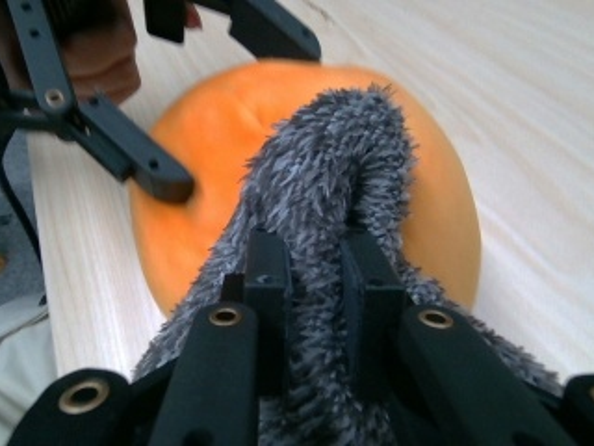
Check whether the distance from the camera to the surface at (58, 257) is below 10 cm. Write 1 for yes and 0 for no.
0
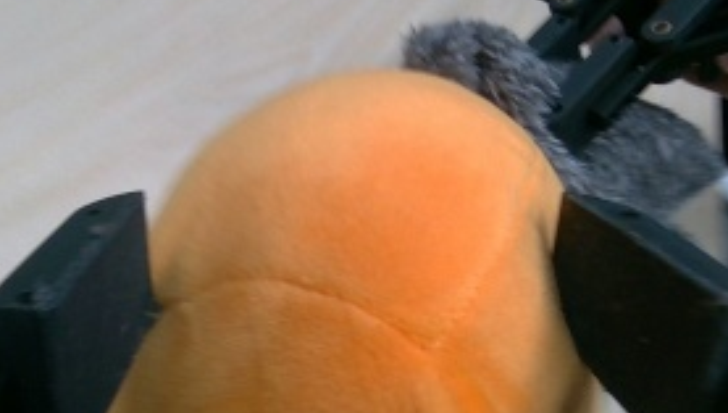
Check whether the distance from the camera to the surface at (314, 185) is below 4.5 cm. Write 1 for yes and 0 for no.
0
